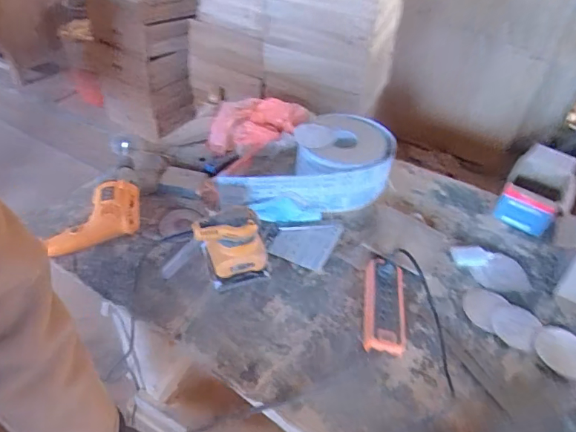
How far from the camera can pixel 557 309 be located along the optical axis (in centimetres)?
84.2

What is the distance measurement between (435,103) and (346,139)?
1.33 meters

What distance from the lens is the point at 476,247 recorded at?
935 millimetres

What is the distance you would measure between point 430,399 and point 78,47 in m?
2.16

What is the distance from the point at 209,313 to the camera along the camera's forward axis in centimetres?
77.9

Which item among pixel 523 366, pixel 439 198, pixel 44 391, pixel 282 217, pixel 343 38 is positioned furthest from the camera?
pixel 343 38

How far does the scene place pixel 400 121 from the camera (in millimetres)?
2169

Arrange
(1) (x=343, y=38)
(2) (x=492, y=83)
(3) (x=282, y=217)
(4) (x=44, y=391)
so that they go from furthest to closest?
(2) (x=492, y=83)
(1) (x=343, y=38)
(3) (x=282, y=217)
(4) (x=44, y=391)

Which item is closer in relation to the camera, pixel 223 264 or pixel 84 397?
pixel 84 397

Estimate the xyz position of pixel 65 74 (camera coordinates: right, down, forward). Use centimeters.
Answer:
(-113.6, -72.2, 224.7)

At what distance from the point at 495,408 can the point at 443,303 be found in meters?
0.20

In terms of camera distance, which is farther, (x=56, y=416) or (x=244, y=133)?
(x=244, y=133)

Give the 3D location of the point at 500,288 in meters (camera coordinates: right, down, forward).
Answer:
(0.420, 0.143, 0.868)

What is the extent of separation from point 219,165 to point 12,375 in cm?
75.8

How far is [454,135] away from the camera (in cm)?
218.2

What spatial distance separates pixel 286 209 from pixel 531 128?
1.70m

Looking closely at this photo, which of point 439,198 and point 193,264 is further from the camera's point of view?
point 439,198

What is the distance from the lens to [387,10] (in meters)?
1.42

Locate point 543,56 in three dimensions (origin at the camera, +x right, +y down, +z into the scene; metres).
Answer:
(1.142, -0.711, 1.964)

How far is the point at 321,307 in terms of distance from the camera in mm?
805

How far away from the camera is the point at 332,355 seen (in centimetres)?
73.3

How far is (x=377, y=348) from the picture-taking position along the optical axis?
71.7cm

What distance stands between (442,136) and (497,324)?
1549 mm
